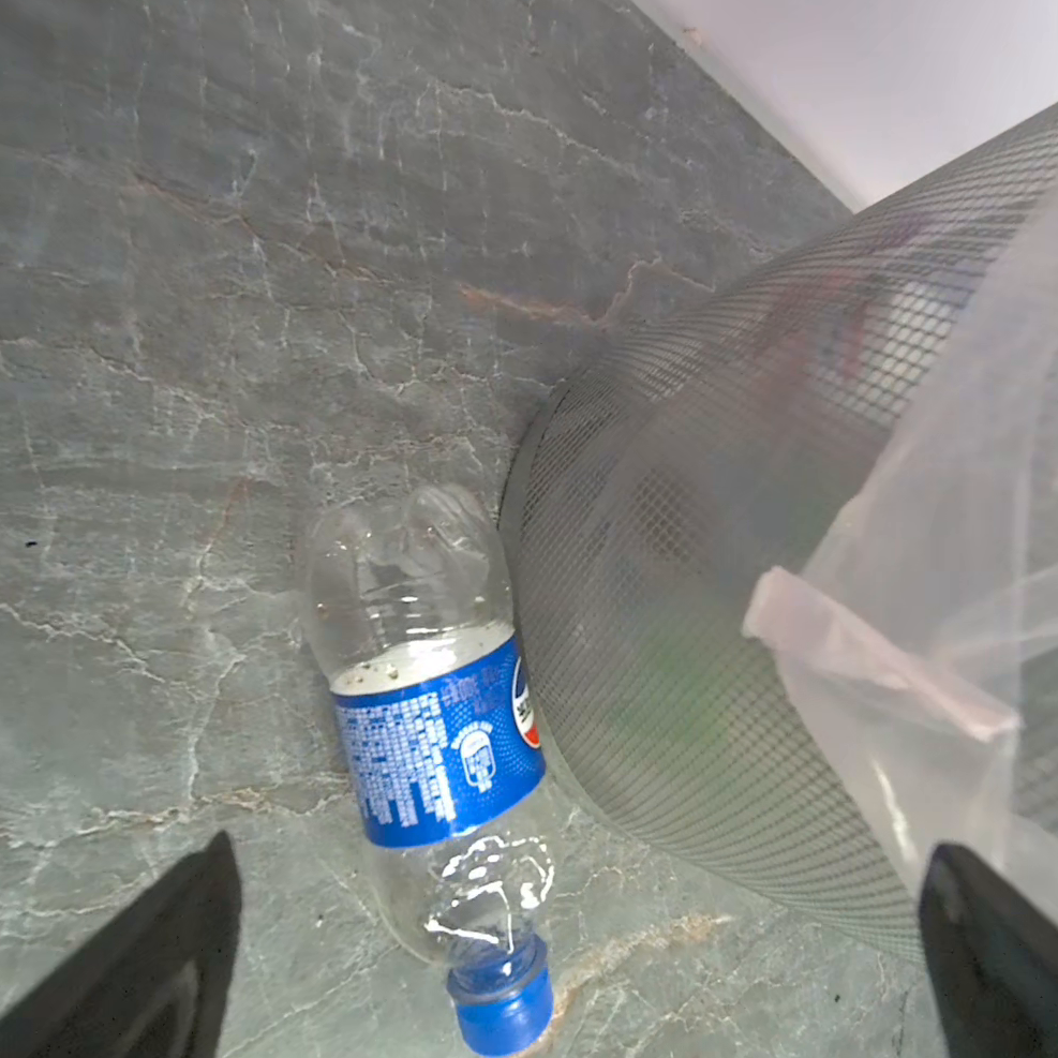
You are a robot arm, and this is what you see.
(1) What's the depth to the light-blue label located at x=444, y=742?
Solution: Around 199 mm
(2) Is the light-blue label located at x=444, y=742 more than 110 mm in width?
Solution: No
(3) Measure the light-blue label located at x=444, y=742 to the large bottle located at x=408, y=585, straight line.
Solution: Around 42 mm
